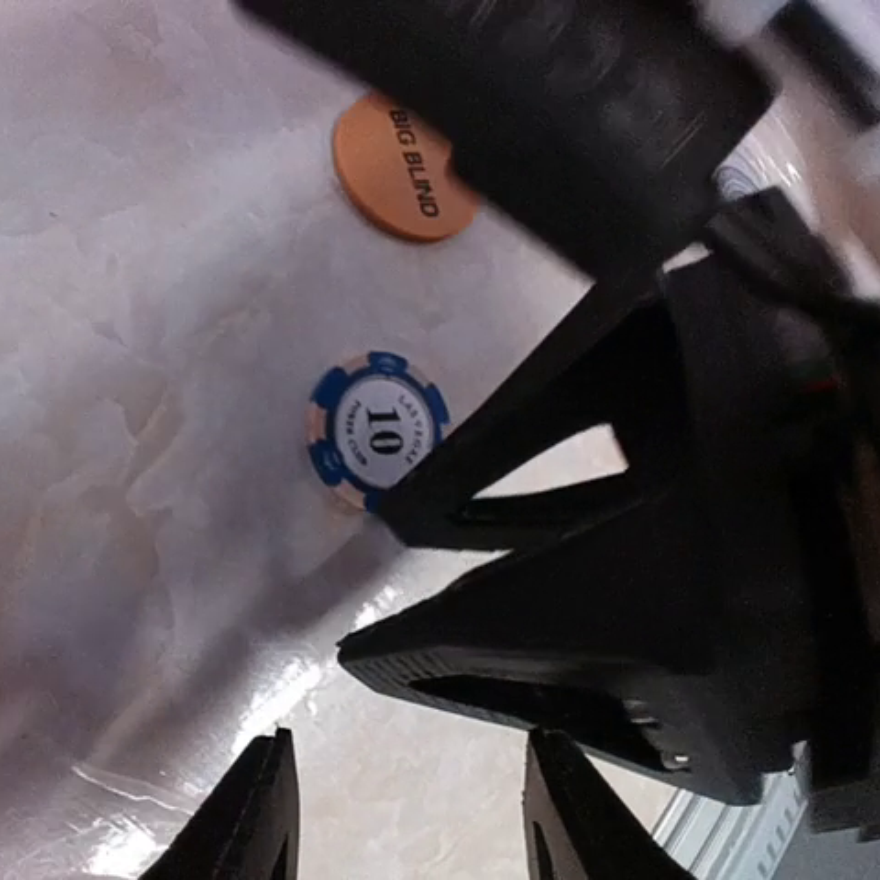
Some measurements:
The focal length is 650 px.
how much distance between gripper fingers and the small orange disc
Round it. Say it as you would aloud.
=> fifteen centimetres
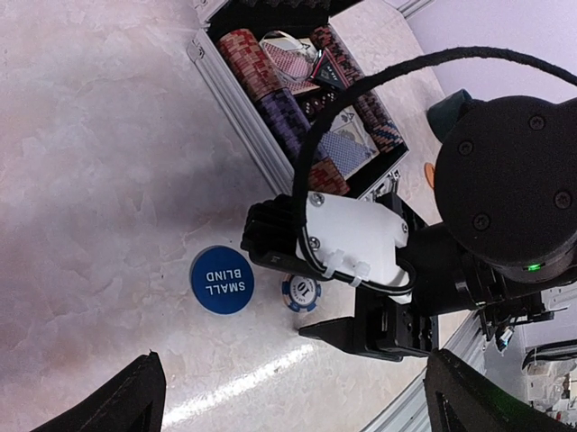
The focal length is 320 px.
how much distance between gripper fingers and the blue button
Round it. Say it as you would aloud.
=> fourteen centimetres
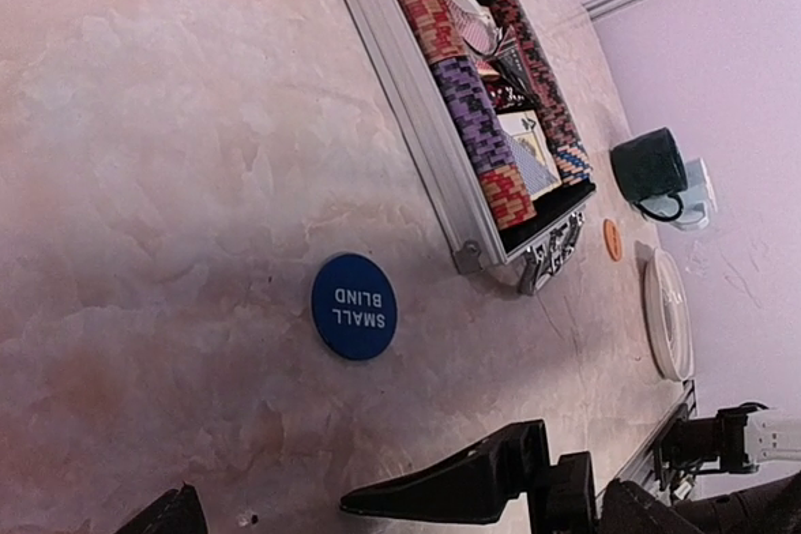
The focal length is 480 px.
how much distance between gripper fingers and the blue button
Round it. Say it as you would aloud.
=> thirteen centimetres
